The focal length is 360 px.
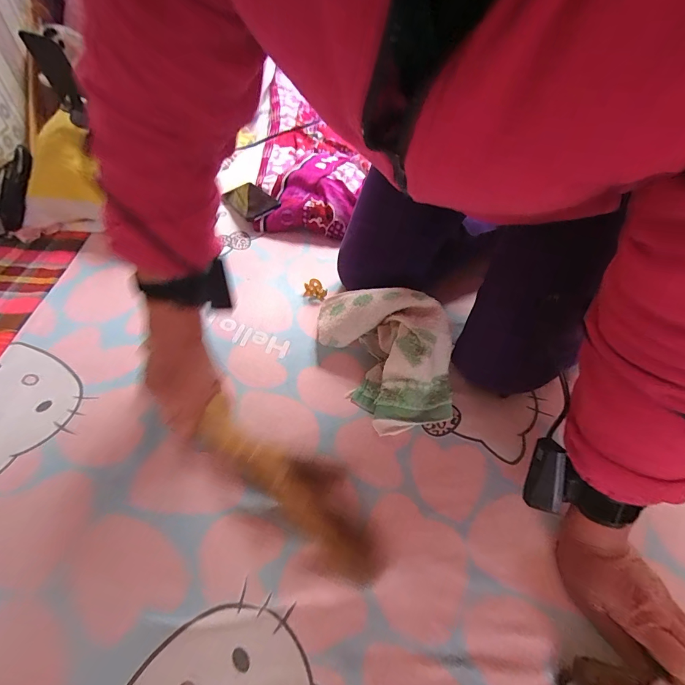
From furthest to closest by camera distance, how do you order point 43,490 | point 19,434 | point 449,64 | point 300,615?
1. point 19,434
2. point 43,490
3. point 300,615
4. point 449,64

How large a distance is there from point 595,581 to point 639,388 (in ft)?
0.706

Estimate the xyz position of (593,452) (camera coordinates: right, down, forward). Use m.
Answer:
(0.217, 0.095, 0.310)

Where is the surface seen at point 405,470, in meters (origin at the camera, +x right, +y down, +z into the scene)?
(0.076, 0.155, 0.437)

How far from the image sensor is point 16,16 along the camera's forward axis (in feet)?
2.579

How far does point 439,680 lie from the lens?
0.324 m

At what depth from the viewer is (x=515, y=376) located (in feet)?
1.615

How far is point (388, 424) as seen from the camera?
46.8 cm

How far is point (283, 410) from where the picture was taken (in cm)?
48.5

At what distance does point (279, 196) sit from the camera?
29.70 inches

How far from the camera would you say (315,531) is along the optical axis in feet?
1.191

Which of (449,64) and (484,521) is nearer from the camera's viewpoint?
(449,64)

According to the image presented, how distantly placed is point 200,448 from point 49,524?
0.155m

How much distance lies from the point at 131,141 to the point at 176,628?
0.427 metres

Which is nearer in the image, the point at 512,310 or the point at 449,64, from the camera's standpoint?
the point at 449,64

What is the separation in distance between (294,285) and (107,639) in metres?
0.495

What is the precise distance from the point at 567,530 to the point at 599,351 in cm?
22.4

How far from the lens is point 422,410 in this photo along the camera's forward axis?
479 millimetres

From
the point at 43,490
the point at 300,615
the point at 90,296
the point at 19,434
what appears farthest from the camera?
the point at 90,296

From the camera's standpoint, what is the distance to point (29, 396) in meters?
0.458

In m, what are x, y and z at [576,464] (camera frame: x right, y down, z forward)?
(0.219, 0.114, 0.337)

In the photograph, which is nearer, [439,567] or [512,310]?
[439,567]

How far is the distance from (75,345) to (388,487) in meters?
0.474
